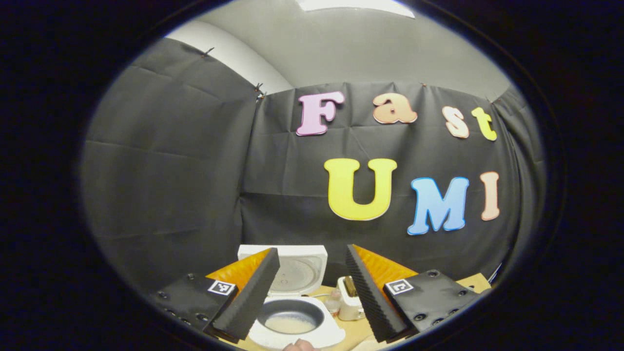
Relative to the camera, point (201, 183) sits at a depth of 0.69 m.
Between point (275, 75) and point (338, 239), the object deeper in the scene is point (275, 75).
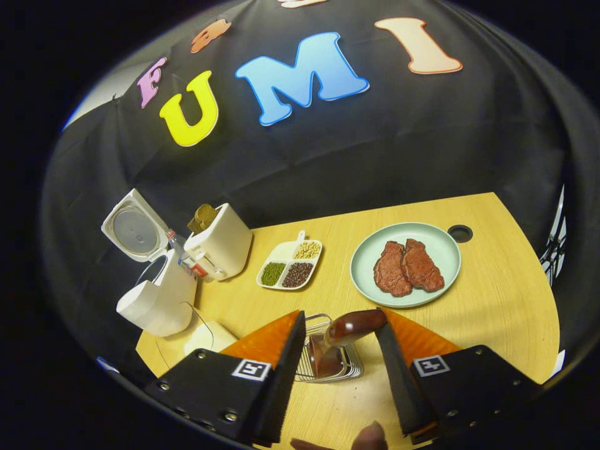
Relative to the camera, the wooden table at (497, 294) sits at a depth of 0.17 m.
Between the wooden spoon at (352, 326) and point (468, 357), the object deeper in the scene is the wooden spoon at (352, 326).
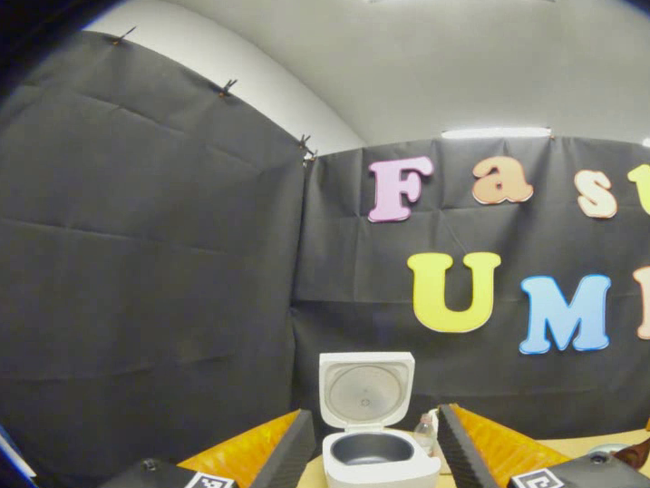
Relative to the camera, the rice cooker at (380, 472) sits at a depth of 0.42 m.
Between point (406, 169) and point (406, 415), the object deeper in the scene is point (406, 169).
